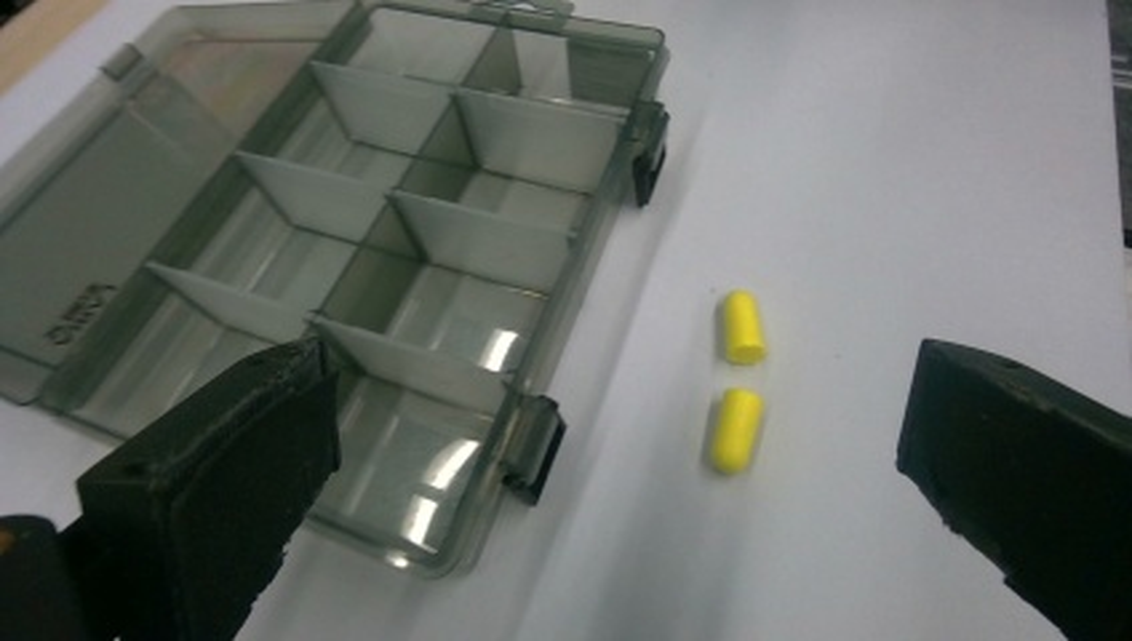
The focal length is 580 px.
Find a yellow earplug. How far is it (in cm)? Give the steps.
Location: (740, 305)
Opposite edges: (739, 291), (747, 363)
Size in pixels = √((747 − 739)² + (363 − 291)²) = 72 px
Real size ≈ 2.4 cm
Distance = focal length × real size / size in pixels = 580 × 2.4 / 72 = 19.3 cm
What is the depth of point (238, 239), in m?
0.227
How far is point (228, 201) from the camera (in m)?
0.207
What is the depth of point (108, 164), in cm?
26.1
